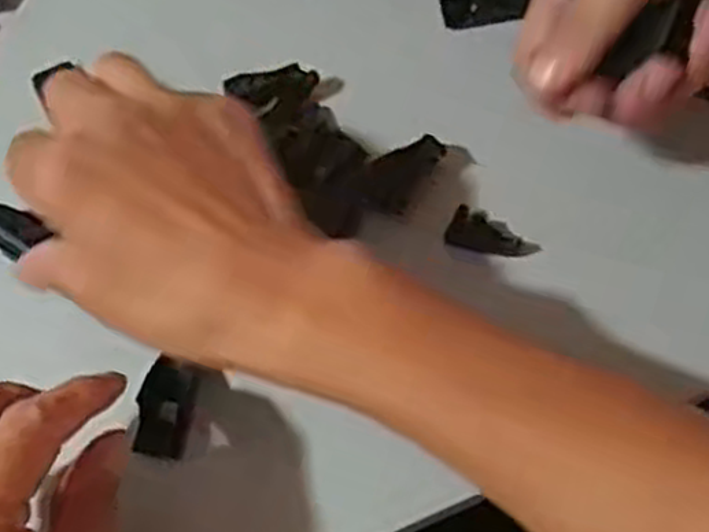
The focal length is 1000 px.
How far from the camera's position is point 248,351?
1.019 ft

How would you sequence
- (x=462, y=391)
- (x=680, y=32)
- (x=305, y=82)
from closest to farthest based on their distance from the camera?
(x=462, y=391) < (x=680, y=32) < (x=305, y=82)

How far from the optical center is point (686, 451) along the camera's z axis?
0.288 meters

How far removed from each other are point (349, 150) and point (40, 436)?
18.0 centimetres

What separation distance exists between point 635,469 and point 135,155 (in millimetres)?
180

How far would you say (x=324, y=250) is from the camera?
0.314 metres

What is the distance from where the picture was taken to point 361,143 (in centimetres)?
42.7

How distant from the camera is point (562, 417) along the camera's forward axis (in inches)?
11.83

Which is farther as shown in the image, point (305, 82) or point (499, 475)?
point (305, 82)

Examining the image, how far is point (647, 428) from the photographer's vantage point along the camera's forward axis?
29.3cm

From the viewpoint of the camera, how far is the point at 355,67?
44.8 cm

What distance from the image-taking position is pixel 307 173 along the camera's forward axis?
1.353 ft

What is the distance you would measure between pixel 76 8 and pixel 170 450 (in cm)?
21.5

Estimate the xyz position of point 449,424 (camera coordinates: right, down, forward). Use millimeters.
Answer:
(29, 49, 307)

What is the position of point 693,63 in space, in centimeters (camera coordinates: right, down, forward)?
(11.8, -7.1, 34.4)

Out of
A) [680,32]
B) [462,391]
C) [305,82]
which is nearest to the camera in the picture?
[462,391]

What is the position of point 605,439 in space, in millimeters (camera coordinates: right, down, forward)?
(76, 53, 297)

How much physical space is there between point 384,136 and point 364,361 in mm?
149

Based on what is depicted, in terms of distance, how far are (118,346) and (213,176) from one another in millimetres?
99

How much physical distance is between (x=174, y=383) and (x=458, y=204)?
0.433ft

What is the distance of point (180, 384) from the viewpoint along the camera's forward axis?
38.1 centimetres

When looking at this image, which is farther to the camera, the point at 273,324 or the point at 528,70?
the point at 528,70

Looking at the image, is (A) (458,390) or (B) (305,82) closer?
(A) (458,390)
